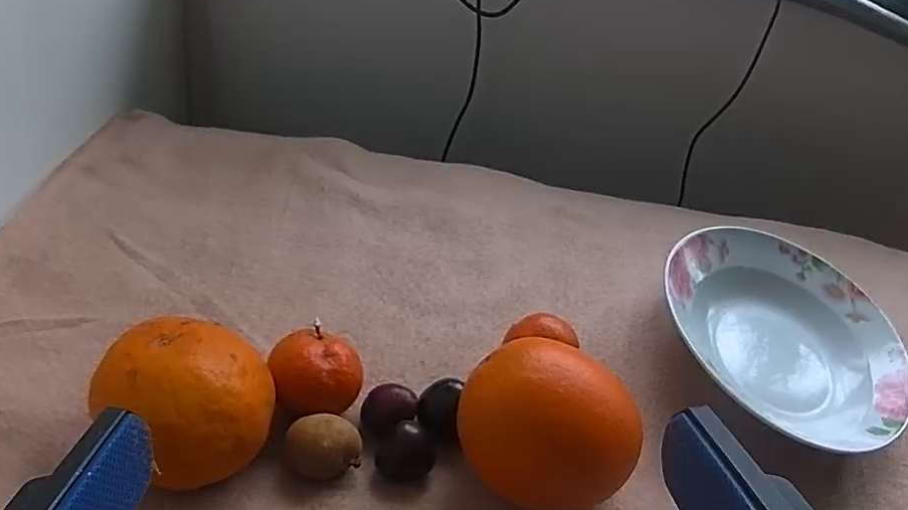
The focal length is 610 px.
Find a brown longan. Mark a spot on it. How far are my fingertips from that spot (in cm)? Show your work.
Where the fingertips would meet: at (405, 393), depth ~ 13.1 cm
Brown longan: at (322, 446), depth ~ 22.0 cm
Ahead = object depth - fingertip depth = 22.0 - 13.1 = 8.9 cm
Right of the fingertips ~ -3.1 cm
Down from the fingertips ~ 4.6 cm
Distance = sqrt(ahead**2 + right**2 + down**2) = sqrt(8.9**2 + (-3.1)**2 + 4.6**2) = 10.5 cm
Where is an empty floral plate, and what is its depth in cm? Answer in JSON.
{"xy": [790, 337], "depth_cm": 32.2}
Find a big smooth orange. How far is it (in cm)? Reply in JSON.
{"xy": [549, 426], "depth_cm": 20.1}
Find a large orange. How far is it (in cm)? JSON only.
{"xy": [183, 402], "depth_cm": 19.1}
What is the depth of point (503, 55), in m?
0.51
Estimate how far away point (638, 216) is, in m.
0.42
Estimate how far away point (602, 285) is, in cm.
34.7
